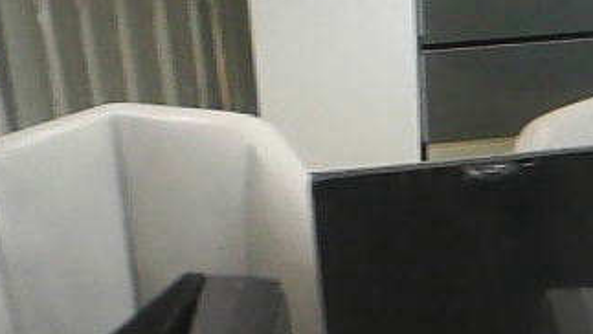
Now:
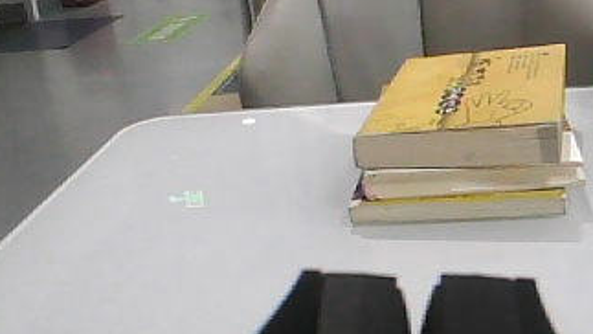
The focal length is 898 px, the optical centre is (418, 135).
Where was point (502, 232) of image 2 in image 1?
out of view
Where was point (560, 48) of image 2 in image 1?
out of view
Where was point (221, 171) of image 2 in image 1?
out of view
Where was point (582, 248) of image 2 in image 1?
out of view
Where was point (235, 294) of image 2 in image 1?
out of view
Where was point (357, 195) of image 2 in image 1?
out of view
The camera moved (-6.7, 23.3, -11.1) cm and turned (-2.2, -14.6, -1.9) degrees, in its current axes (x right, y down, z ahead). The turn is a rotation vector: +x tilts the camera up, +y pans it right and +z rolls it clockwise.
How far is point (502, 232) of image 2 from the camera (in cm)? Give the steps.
Match in image 1: out of view, so can't triangulate
Estimated depth: about 60.9 cm
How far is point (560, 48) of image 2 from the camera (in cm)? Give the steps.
Match in image 1: out of view, so can't triangulate
Estimated depth: about 78.2 cm
